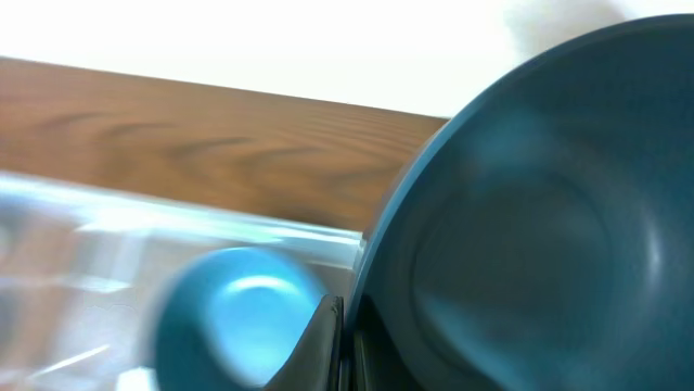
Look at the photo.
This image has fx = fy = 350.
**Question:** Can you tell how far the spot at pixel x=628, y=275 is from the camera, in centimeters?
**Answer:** approx. 14.8 centimeters

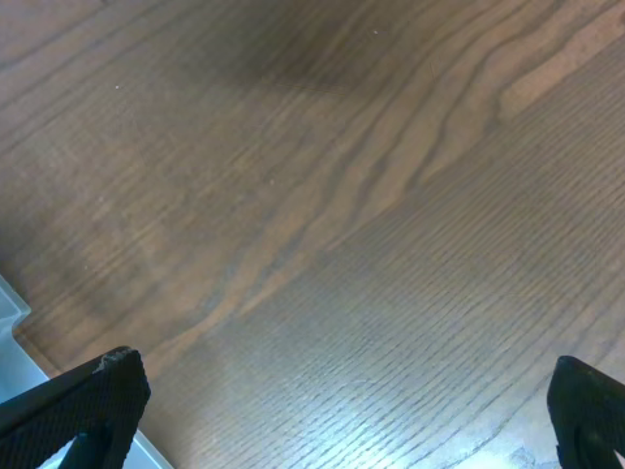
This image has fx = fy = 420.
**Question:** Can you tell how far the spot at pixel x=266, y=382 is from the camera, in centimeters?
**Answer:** approx. 29.2 centimeters

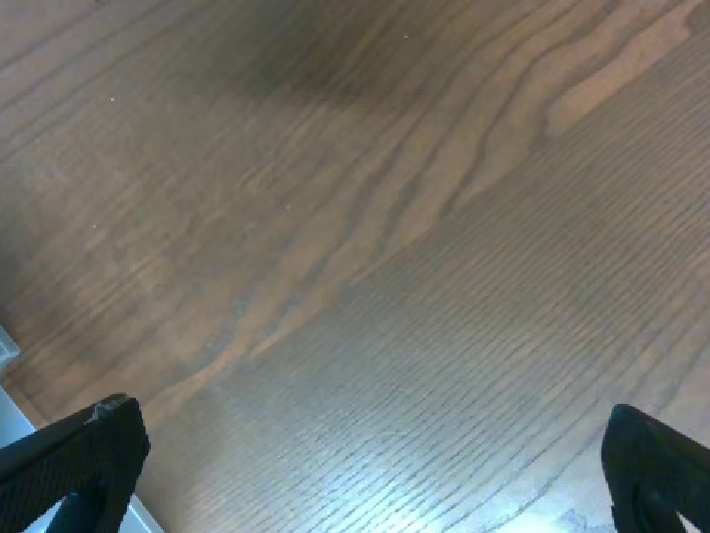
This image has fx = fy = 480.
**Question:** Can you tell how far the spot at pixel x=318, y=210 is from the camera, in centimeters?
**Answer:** approx. 29.0 centimeters

